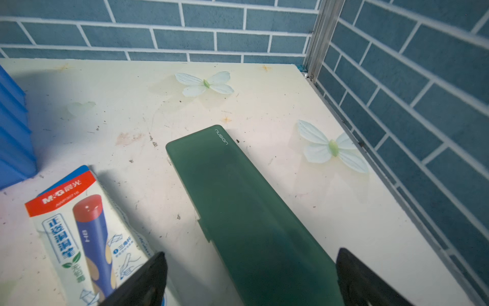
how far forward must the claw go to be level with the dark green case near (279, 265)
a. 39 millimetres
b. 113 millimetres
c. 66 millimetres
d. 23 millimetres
d

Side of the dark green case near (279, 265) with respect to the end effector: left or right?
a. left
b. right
b

